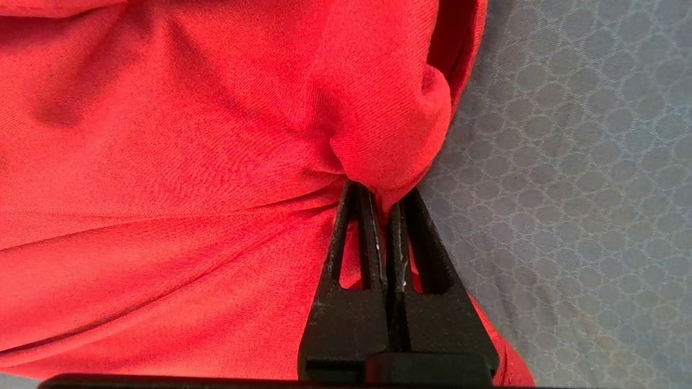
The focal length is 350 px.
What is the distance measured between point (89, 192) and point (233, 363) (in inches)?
3.64

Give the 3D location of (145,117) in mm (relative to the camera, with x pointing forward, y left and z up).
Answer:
(127, 74, 29)

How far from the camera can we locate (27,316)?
16.2cm

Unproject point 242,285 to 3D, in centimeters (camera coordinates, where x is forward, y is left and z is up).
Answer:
(14.5, 4.4, -3.7)

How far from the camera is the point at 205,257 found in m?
0.145

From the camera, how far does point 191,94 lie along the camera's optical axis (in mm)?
126

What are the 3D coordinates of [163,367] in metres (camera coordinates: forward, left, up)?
(0.162, 0.086, -0.080)

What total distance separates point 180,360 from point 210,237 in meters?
0.065

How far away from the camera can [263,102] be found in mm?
122

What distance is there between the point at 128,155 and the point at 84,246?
0.052 meters

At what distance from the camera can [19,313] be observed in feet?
0.532

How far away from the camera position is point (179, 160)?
0.130m

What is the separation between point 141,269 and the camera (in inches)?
5.86

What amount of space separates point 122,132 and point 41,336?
11.6cm

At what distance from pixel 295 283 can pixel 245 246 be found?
25mm

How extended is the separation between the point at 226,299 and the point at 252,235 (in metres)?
0.031

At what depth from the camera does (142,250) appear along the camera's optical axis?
0.477 ft

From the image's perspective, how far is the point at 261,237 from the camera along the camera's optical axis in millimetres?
141
